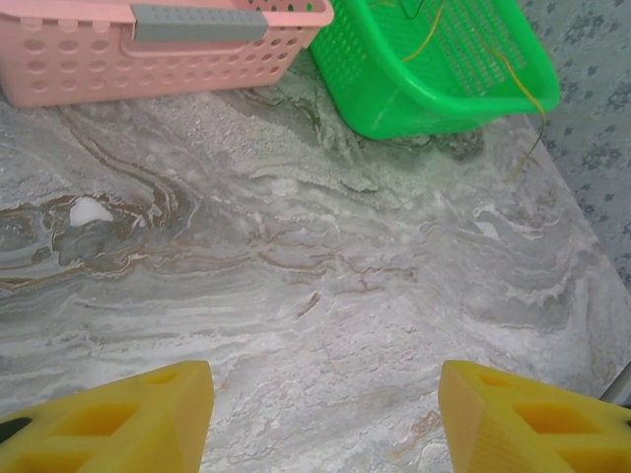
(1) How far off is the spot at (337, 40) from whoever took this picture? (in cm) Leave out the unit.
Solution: 31.8
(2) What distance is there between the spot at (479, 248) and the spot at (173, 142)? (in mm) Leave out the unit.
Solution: 299
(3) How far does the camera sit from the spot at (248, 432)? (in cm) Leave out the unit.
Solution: 21.9
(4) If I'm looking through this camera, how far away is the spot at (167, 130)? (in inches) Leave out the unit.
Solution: 10.5
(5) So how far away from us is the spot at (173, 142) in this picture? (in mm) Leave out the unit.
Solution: 266
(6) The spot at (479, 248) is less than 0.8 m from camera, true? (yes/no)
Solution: Yes.
